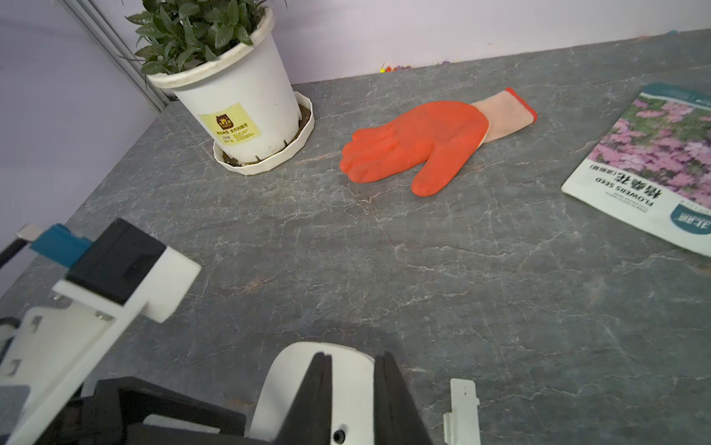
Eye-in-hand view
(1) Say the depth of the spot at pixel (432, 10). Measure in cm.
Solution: 40.6cm
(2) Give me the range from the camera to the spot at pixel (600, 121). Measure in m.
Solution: 0.304m
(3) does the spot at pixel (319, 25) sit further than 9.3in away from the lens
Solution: yep
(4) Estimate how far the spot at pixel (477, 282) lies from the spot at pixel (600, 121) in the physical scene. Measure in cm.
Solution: 22.6cm
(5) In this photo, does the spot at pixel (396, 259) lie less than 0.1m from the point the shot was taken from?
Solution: nope
